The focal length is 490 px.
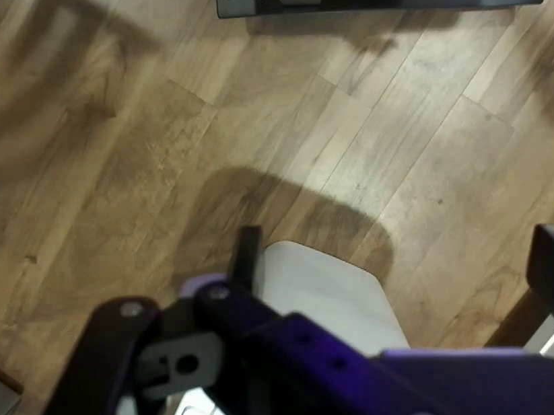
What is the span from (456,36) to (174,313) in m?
1.117

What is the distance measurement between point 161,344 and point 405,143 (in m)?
1.091

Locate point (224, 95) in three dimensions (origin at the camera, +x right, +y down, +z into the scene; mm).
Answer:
(-120, -259, 1146)

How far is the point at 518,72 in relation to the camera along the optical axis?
107.6 cm

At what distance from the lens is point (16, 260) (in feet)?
4.236

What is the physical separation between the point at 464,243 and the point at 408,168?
9.25 inches

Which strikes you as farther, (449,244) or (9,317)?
(9,317)

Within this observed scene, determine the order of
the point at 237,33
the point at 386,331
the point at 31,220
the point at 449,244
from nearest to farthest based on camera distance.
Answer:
the point at 386,331 < the point at 237,33 < the point at 449,244 < the point at 31,220

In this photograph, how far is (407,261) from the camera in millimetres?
1203

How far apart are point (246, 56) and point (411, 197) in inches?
19.96

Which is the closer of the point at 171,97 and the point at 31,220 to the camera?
the point at 171,97

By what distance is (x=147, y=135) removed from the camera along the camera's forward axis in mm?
1184

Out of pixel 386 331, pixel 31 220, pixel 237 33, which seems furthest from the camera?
pixel 31 220

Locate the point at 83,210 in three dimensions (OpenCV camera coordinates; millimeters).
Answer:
(-473, 8, 1244)

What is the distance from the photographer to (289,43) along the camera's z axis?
43.48 inches

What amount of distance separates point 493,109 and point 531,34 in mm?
177

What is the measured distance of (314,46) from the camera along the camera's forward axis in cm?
110.1

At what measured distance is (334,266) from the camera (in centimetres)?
114.2

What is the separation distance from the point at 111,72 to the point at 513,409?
3.947ft

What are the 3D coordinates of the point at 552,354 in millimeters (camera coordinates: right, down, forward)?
(623, 332, 1087)

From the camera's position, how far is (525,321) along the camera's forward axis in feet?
3.988

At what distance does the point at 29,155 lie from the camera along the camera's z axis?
4.009ft
